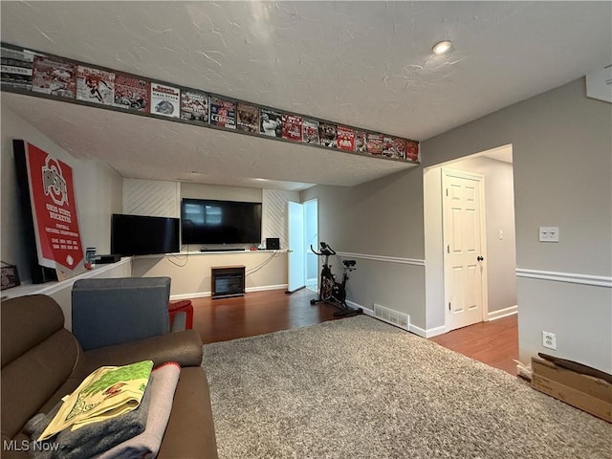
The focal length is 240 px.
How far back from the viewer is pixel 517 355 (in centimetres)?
251

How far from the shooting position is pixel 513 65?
162cm

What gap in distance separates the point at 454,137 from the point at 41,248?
365 centimetres

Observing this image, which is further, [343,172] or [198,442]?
[343,172]

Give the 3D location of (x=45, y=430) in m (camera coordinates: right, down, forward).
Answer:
(-0.87, 0.67, 0.81)

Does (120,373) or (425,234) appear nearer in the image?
(120,373)

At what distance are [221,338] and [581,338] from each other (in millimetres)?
3297

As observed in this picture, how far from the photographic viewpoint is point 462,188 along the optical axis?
3.32 meters

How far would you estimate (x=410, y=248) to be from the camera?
3.11 m

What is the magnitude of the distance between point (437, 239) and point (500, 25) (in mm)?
2213

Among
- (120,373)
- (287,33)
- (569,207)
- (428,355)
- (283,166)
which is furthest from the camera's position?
(283,166)

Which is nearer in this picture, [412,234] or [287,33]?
[287,33]

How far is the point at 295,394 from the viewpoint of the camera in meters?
1.84

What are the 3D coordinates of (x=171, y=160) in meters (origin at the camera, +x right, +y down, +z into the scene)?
(-1.46, -0.76, 2.66)

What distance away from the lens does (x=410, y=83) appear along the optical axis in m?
1.77

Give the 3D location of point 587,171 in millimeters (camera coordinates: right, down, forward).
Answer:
(2023, -416, 1753)

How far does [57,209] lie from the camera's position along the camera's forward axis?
72.9 inches

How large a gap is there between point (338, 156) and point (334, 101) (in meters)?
0.66

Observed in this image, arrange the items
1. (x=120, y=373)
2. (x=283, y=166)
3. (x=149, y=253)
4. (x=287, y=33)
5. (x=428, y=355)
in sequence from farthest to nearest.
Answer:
(x=149, y=253), (x=283, y=166), (x=428, y=355), (x=287, y=33), (x=120, y=373)

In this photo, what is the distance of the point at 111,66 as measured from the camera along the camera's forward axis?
5.09ft

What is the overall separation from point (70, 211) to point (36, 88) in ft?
3.28

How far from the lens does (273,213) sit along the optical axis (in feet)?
18.9

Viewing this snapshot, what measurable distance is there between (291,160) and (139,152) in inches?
59.7
